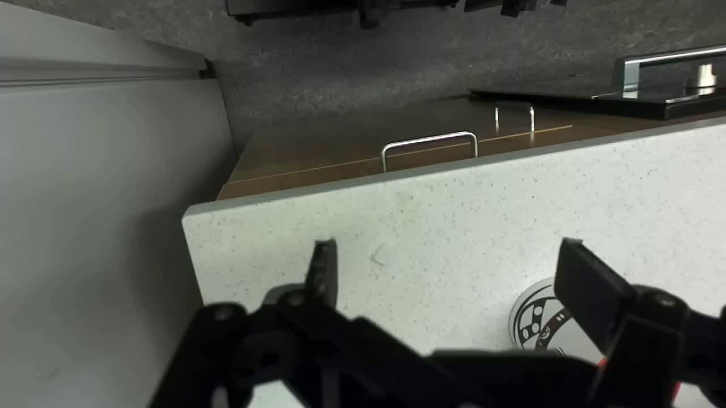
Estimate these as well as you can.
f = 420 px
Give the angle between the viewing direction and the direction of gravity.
approximately 19 deg

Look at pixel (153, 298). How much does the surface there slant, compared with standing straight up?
approximately 9 deg

